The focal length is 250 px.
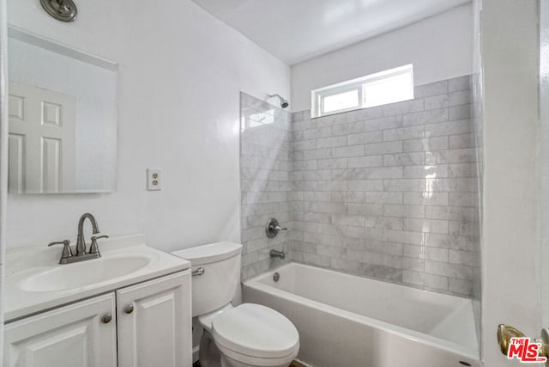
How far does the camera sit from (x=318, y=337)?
1649 mm

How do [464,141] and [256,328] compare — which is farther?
[464,141]

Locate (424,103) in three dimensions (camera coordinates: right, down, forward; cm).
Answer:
(120, -64, 197)

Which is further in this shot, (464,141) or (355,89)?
(355,89)

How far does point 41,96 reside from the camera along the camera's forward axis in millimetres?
1137

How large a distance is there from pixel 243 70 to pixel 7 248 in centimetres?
190

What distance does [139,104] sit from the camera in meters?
1.48

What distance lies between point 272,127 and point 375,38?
1210 mm

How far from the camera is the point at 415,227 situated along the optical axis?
2010mm

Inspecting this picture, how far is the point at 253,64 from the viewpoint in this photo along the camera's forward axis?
7.45 ft

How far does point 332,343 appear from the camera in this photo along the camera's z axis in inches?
62.7

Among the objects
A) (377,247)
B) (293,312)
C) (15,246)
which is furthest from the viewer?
(377,247)

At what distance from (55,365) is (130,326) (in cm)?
22

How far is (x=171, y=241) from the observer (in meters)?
1.62

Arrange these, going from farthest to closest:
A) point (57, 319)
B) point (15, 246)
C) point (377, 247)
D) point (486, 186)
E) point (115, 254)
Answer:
point (377, 247)
point (115, 254)
point (15, 246)
point (57, 319)
point (486, 186)

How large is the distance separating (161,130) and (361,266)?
6.58 ft

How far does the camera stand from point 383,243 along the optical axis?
216 cm

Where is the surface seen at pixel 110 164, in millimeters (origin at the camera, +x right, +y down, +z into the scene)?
(-900, -103, 1351)

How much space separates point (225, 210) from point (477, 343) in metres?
1.75

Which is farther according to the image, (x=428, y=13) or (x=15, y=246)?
(x=428, y=13)

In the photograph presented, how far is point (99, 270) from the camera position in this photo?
1.20 meters

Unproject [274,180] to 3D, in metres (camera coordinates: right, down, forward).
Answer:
(0.00, -0.03, 2.47)

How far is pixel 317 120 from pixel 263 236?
4.23 ft
